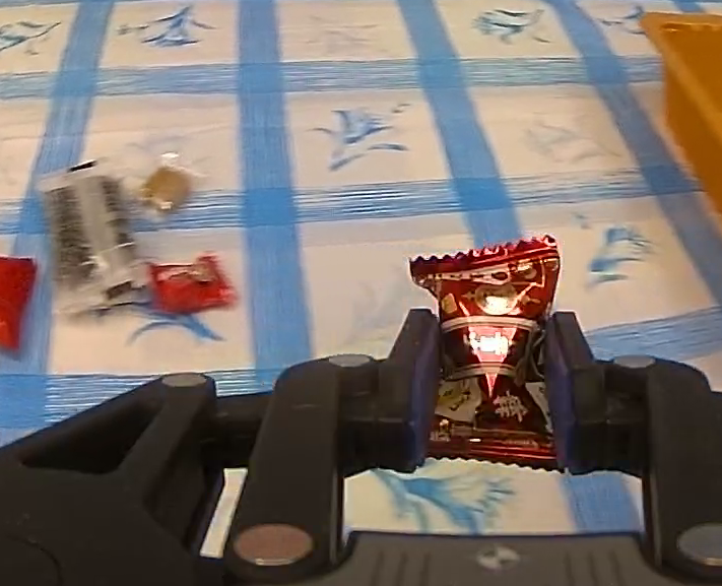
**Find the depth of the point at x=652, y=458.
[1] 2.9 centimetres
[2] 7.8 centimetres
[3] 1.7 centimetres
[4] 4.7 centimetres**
2

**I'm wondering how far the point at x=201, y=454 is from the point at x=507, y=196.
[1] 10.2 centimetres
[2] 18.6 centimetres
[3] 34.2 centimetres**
3

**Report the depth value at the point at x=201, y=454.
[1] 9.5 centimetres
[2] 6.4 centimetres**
1

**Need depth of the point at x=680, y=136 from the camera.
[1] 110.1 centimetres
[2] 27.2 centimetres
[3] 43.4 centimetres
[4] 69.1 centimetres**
3

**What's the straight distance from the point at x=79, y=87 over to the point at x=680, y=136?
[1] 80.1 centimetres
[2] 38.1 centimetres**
2

